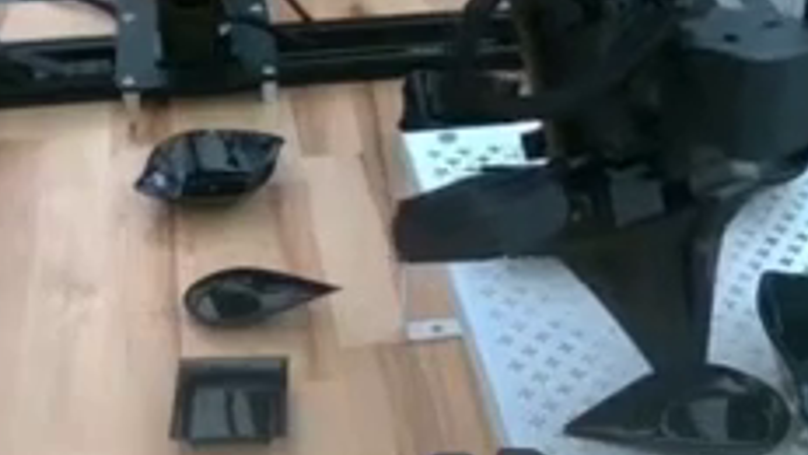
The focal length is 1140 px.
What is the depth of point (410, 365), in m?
0.666
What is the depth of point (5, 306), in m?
0.702
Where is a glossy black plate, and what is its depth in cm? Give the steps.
Location: (208, 169)
Edges: (145, 168), (274, 168)
Apparent span = 274 - 145 = 129 px
Actual span ~ 8.8 cm
Distance = focal length * actual span / apparent span = 1140 * 8.8 / 129 = 77.8 cm
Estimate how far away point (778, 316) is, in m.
0.451
